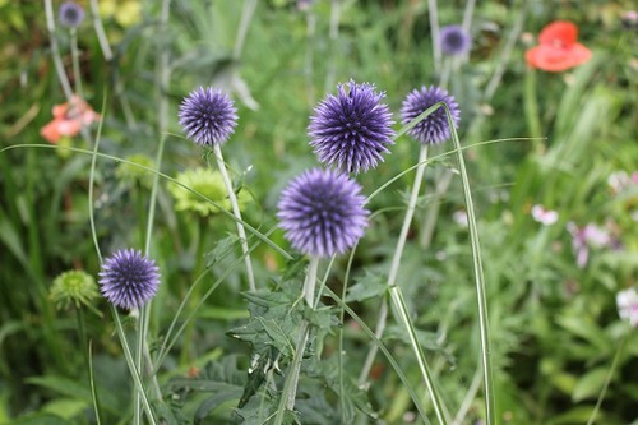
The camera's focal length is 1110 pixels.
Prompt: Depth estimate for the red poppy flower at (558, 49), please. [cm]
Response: approx. 106.7 cm

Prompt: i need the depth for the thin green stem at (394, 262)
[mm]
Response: approx. 668 mm

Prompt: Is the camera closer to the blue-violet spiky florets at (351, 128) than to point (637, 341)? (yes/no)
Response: yes

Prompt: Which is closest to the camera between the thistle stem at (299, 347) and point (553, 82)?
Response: the thistle stem at (299, 347)

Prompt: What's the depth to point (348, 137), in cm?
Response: approx. 55.3 cm

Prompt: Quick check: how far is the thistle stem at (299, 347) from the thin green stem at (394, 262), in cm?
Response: approx. 16.1 cm

